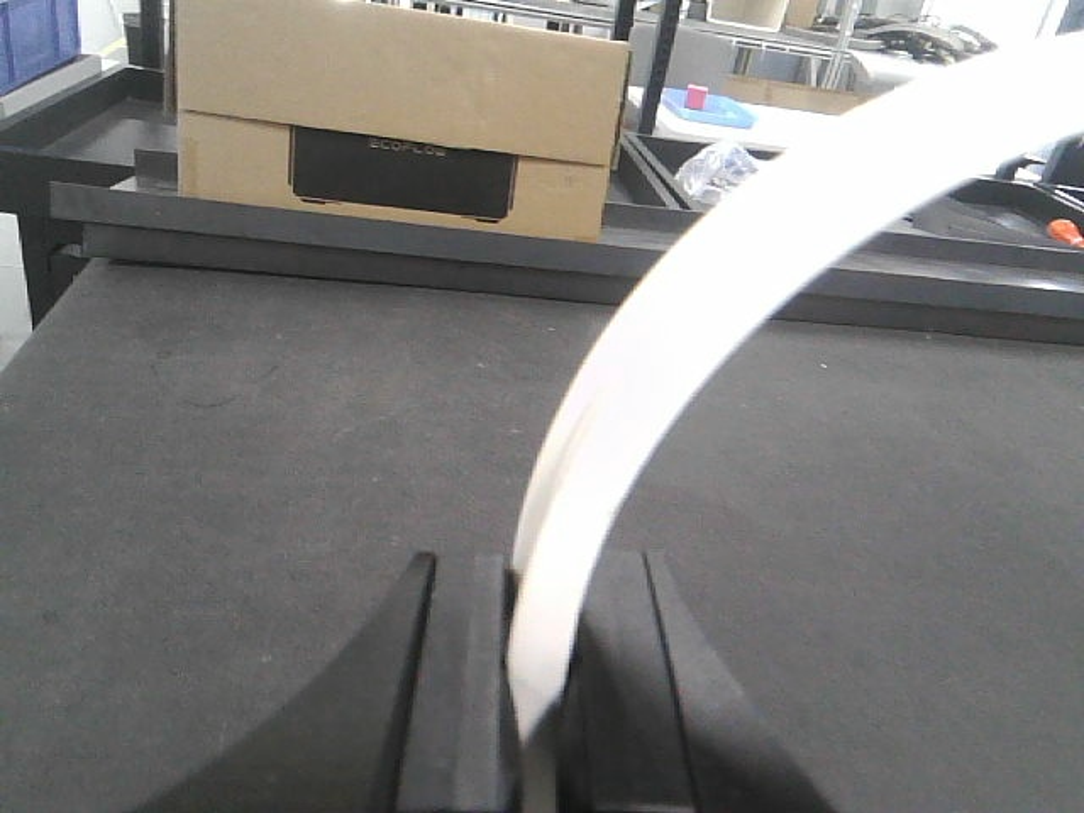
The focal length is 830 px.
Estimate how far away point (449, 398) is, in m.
0.762
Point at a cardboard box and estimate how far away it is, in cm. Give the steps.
Pixel: (322, 105)
Endpoints: (177, 89), (615, 137)
Span in pixels = sqrt((615 - 177)^2 + (137 - 89)^2) = 441 px
Actual span: about 45.2 cm
Depth = focal length * actual span / span in pixels = 830 * 45.2 / 441 = 85.1 cm
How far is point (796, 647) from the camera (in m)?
0.562
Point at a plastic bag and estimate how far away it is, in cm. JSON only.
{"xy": [720, 165], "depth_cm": 174.2}
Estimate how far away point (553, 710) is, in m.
0.091
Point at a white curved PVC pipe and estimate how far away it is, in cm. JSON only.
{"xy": [939, 131], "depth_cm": 8.4}
